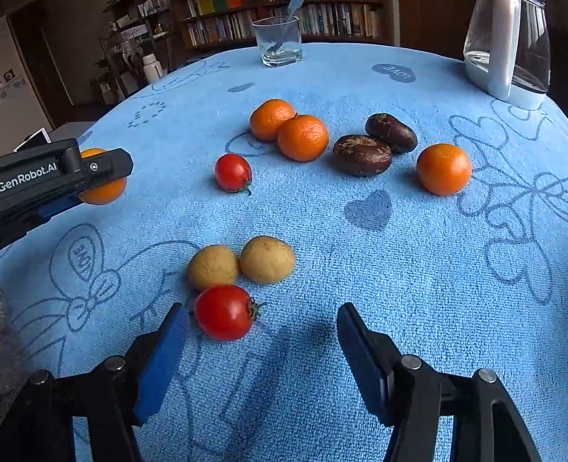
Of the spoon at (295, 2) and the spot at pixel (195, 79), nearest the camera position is the spoon at (295, 2).
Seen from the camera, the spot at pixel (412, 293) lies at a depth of 13.3 cm.
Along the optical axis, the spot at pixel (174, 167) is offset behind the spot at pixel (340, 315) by 11.7 cm.
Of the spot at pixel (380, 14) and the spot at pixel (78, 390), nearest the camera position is the spot at pixel (78, 390).
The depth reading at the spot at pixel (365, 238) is 15.9 cm.
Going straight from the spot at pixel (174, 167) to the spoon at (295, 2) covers 29.0 cm.
